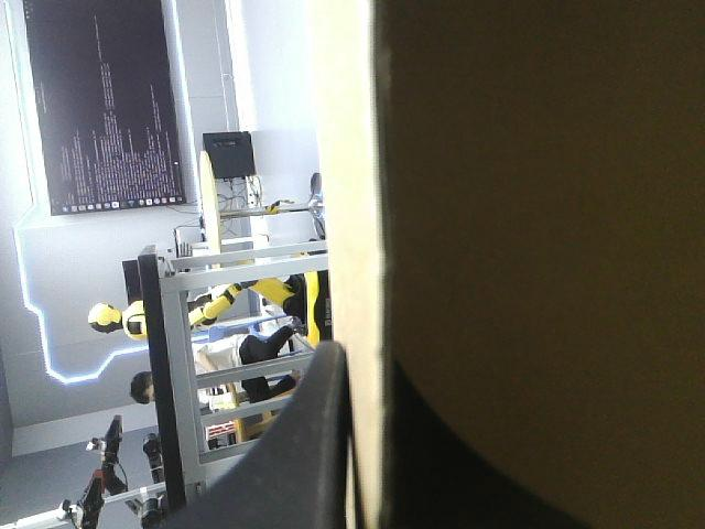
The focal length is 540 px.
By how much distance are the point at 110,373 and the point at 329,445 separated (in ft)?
20.335

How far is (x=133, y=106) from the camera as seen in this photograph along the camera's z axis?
5.397m

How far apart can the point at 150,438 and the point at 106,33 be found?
14.320ft

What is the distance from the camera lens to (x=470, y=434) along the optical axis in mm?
102

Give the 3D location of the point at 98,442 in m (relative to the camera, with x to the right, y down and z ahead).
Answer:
(-1.012, 0.835, 2.234)

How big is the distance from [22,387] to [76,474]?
1.110m

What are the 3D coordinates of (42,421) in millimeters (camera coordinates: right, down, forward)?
(-3008, 1819, 5423)

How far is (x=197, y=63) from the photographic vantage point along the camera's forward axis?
556.5 cm

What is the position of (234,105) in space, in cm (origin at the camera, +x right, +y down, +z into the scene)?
(-118.8, -137.7, 569.8)

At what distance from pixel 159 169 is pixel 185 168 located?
0.254m

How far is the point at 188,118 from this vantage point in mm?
5565

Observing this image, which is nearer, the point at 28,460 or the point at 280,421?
the point at 280,421

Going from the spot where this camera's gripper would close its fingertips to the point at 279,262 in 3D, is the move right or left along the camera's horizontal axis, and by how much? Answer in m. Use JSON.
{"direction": "left", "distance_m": 0.206}

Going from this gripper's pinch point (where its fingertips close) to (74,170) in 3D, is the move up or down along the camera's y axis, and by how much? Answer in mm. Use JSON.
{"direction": "up", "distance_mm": 675}

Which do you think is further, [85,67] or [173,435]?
[85,67]

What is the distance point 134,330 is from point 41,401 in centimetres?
314.7

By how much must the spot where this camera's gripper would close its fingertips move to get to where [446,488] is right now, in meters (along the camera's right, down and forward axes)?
(0.010, -0.002, -0.055)

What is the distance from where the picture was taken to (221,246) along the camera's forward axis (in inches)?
128.91

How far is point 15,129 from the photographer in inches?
202.55

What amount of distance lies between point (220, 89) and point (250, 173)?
3.008ft

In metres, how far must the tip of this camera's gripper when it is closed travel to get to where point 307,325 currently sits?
3.349

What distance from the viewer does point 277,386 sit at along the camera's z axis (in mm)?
3599

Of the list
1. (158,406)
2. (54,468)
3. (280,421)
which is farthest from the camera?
(54,468)

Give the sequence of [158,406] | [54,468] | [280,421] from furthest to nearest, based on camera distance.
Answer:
[54,468]
[158,406]
[280,421]

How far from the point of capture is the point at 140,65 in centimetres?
538.6

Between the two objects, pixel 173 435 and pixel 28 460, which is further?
pixel 28 460

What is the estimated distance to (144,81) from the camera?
5.406 metres
